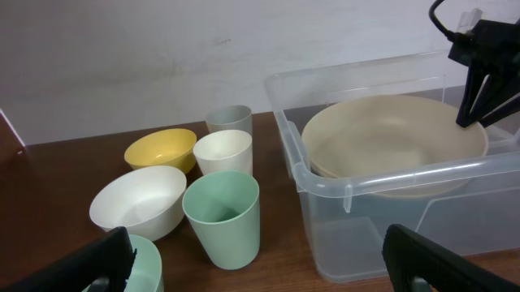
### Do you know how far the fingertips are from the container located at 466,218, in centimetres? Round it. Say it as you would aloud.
twenty centimetres

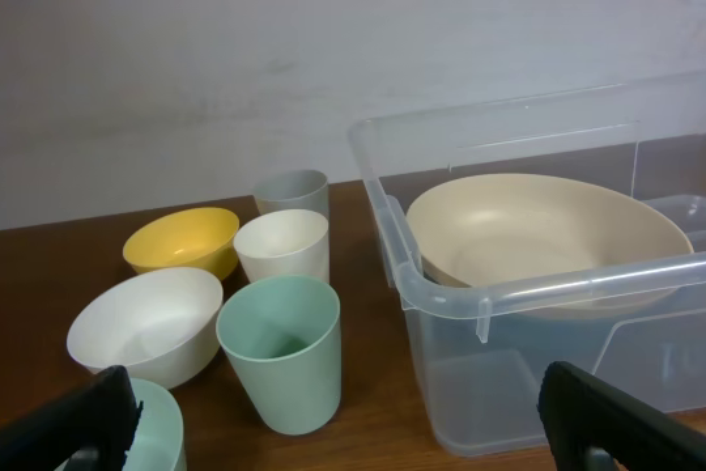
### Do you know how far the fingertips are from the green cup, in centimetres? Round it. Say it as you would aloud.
twenty-one centimetres

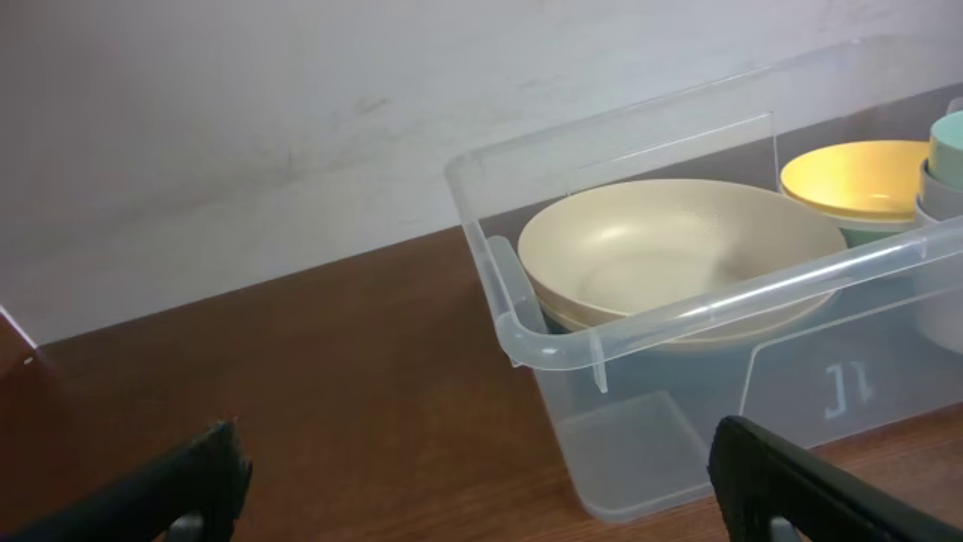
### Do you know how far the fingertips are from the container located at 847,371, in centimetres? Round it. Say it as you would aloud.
twenty-one centimetres

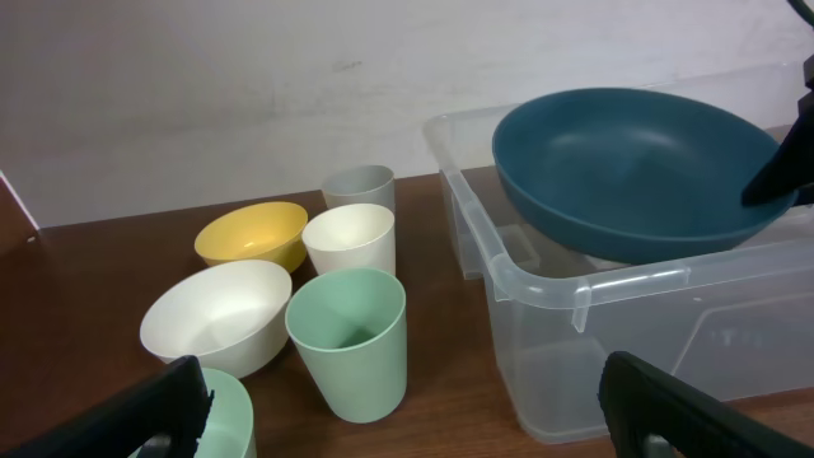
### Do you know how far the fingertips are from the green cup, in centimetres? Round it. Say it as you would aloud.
twenty-one centimetres

